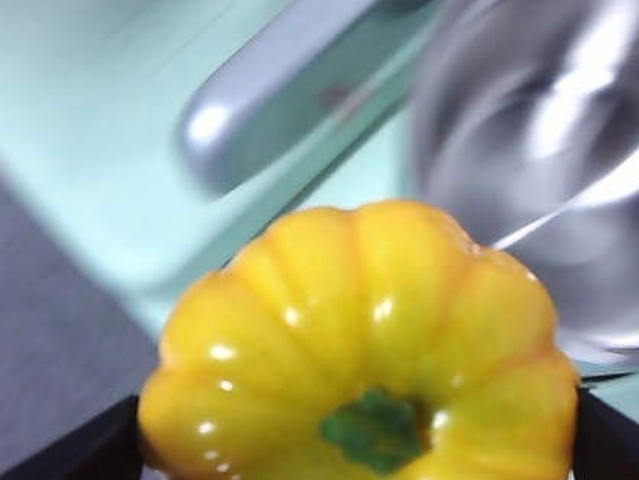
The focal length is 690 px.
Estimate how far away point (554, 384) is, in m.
0.11
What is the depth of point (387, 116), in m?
0.32
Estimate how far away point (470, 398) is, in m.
0.10
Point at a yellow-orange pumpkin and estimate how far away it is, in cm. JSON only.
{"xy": [364, 407], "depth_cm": 9.9}
